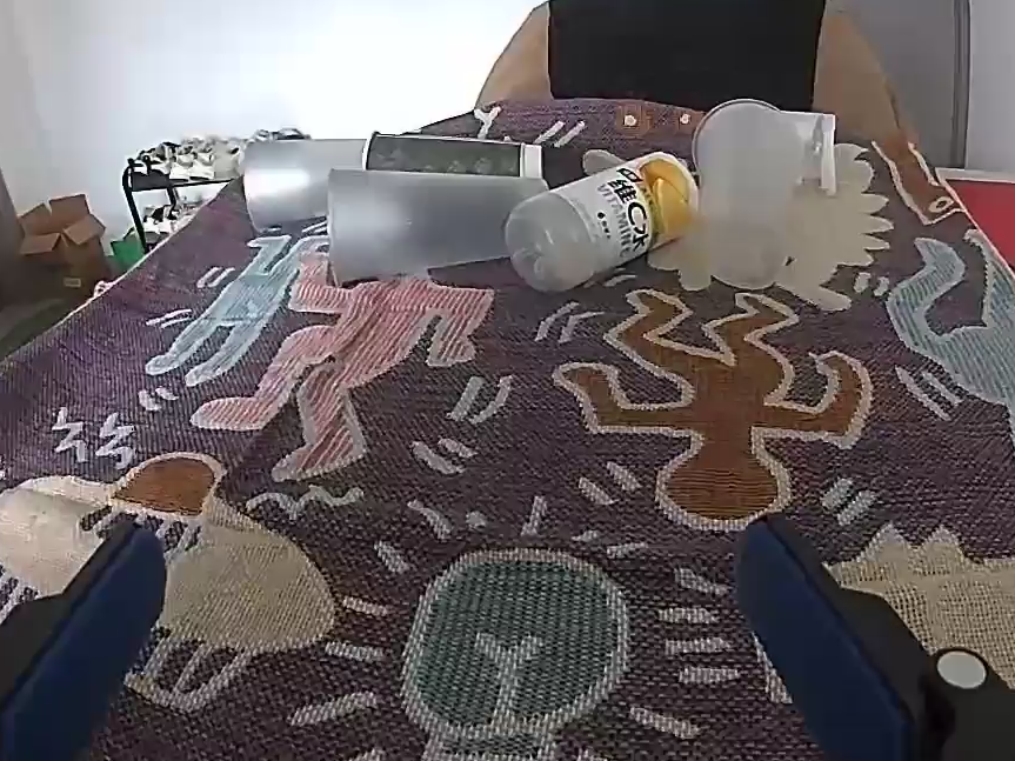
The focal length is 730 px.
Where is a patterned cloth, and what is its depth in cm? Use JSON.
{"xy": [449, 747], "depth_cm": 20.1}
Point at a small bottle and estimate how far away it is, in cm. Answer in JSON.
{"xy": [600, 222], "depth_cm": 43.3}
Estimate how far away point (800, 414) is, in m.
0.312
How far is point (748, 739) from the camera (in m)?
0.181
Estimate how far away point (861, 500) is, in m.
0.255
